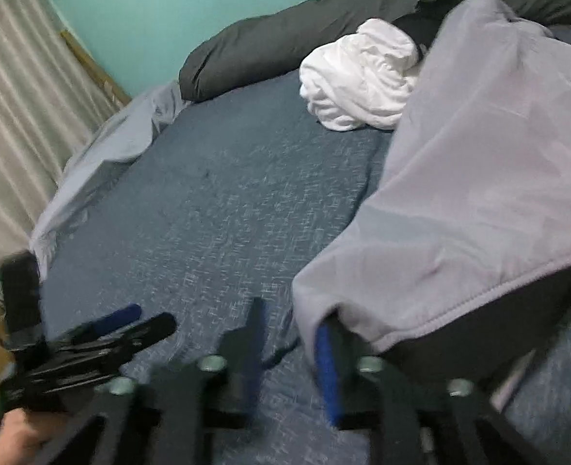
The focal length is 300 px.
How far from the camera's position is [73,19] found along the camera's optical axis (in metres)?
1.261

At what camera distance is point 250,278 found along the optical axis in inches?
12.75

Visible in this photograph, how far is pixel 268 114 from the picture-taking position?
2.085ft

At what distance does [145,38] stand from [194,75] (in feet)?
2.180

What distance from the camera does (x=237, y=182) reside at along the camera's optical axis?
0.485 m

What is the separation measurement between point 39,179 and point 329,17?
5.606ft

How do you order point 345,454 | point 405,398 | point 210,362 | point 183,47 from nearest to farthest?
1. point 405,398
2. point 210,362
3. point 345,454
4. point 183,47

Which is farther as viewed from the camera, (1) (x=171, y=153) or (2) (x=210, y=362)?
(1) (x=171, y=153)

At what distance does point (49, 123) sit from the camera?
1.319 meters

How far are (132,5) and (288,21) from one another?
3.504 ft

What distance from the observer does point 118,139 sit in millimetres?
1173

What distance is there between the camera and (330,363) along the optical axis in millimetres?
80

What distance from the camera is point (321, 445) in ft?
0.561

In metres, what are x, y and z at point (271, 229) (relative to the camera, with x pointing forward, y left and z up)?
(0.361, 0.017, 0.003)

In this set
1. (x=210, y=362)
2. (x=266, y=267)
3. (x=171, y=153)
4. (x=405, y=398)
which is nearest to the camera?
(x=405, y=398)

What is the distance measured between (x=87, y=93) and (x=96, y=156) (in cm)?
87.6

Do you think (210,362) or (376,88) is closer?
(210,362)

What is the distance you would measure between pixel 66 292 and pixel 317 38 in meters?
0.928

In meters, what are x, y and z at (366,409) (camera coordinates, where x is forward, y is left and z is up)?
(0.063, -0.020, -0.044)

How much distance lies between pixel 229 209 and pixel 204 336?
20.2 centimetres

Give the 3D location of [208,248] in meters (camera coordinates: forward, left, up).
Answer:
(0.401, 0.106, -0.022)

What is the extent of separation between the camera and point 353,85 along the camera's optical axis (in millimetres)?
396

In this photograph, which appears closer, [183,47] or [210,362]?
[210,362]
